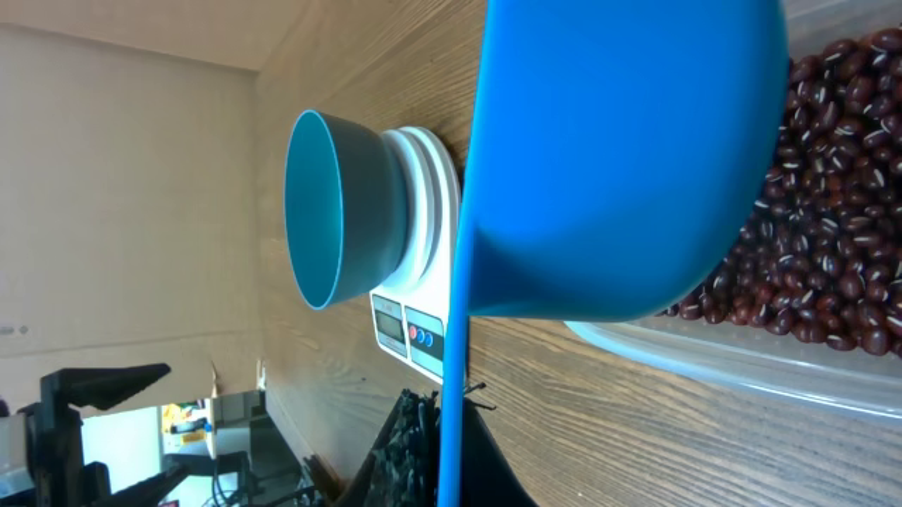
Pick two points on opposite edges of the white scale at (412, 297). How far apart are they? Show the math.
Physical size ≈ 22.1 cm
Opposite edges: (407, 364), (424, 128)
Apparent size = √((424 - 407)² + (364 - 128)²) = 237 px
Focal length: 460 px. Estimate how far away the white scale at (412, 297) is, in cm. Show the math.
Distance from the camera = focal length · physical size / apparent size = 460 · 22.1 / 237 = 42.9 cm
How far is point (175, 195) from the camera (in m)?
1.022
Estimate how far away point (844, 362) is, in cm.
14.5
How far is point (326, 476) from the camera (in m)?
0.713
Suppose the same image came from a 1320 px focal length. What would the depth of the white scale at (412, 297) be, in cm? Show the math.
Distance from the camera = focal length · physical size / apparent size = 1320 · 22.1 / 237 = 123.1 cm
